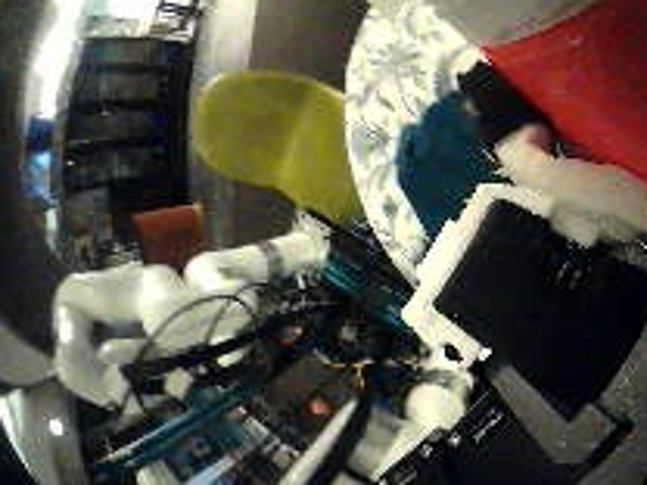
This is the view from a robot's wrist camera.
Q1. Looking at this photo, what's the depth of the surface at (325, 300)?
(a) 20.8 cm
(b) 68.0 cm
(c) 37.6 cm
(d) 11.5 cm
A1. b

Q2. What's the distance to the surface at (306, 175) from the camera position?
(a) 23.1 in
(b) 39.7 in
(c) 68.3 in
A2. b

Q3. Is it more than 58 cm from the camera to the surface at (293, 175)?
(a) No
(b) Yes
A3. b

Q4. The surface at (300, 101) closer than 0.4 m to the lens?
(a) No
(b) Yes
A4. a

